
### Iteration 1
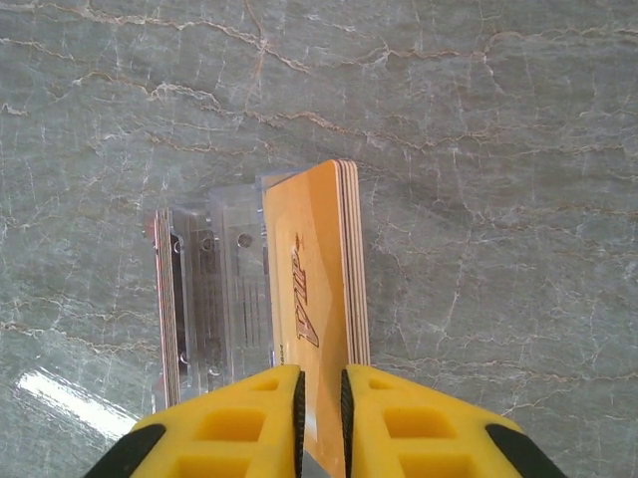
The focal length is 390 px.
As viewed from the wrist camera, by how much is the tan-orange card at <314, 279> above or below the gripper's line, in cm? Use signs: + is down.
-1.3
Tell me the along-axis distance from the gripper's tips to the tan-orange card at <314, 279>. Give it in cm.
2.5

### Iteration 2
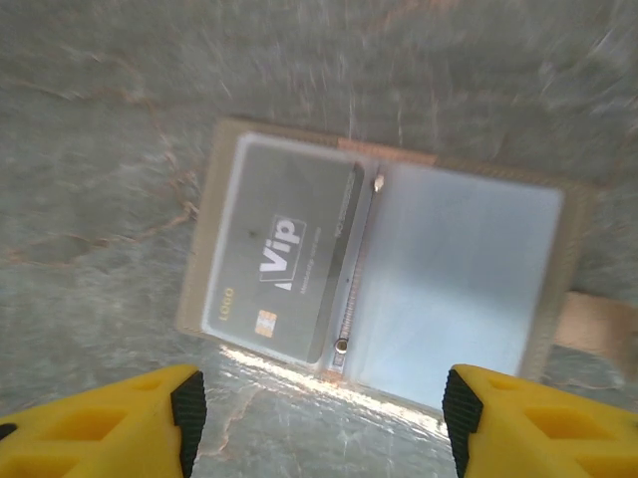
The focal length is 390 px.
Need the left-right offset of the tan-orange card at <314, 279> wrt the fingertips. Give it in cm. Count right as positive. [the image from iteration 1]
-0.3
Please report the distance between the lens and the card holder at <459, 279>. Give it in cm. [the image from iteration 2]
15.1
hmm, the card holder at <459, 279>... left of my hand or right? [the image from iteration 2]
right
